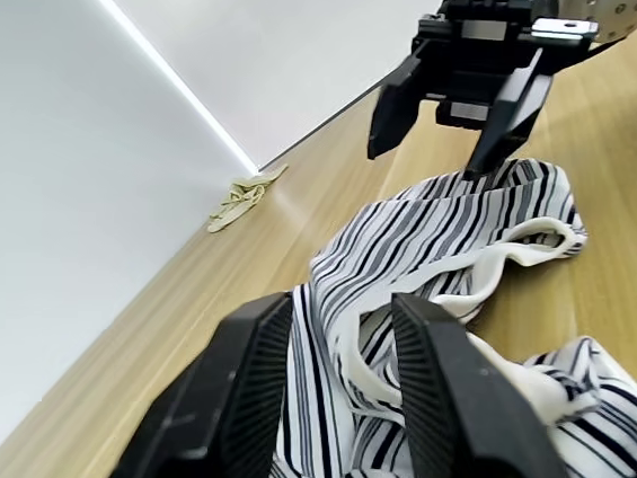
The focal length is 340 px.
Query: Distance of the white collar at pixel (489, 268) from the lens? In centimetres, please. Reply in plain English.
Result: In this image, the depth of the white collar at pixel (489, 268) is roughly 17.8 cm.
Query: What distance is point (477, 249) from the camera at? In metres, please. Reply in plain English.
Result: Point (477, 249) has a depth from the camera of 0.212 m.
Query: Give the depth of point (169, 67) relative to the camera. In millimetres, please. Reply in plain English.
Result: Relative to the camera, point (169, 67) sits at a depth of 965 mm.
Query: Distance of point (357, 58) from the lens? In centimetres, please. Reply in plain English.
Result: In this image, the depth of point (357, 58) is roughly 81.5 cm.
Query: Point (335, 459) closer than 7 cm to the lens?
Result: No.
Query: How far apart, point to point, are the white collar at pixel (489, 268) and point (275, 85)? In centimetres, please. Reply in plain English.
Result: From the white collar at pixel (489, 268) to point (275, 85) it is 86.1 cm.
